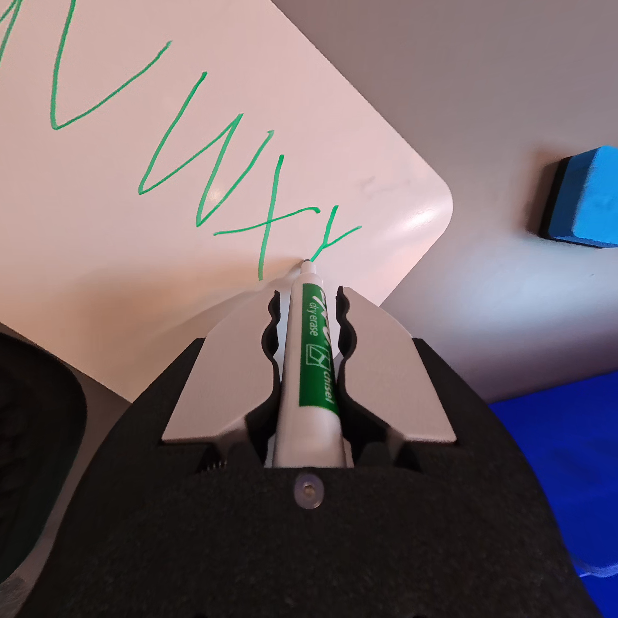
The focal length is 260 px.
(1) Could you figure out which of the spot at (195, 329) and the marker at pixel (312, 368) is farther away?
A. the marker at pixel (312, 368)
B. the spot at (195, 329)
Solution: B
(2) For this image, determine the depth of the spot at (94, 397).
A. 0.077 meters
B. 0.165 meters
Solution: B
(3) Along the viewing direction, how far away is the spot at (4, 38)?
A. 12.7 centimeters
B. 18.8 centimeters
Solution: A
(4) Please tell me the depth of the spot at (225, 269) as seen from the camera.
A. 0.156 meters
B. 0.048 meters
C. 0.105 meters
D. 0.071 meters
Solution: A
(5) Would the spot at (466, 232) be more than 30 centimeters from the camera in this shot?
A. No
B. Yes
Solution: A
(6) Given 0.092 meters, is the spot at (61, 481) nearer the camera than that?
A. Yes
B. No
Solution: B
